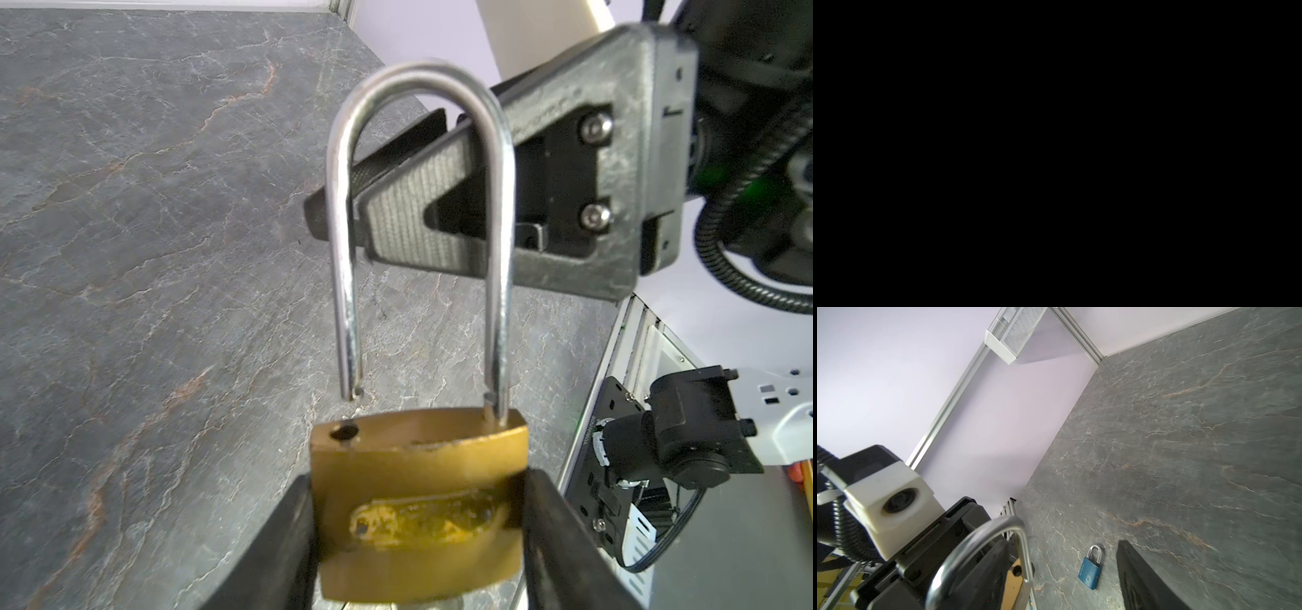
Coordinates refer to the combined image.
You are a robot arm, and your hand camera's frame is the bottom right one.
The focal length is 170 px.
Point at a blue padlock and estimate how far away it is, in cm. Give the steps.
Location: (1089, 569)
Edge pixels: (1082, 563), (1101, 570)
Size in pixels = sqrt((1101 - 1082)^2 + (570 - 563)^2) = 20 px
True size: about 3.7 cm
Distance = focal length * true size / size in pixels = 170 * 3.7 / 20 = 31.4 cm
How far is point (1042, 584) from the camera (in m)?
0.388
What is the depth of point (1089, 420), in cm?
57.2
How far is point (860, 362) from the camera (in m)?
0.504
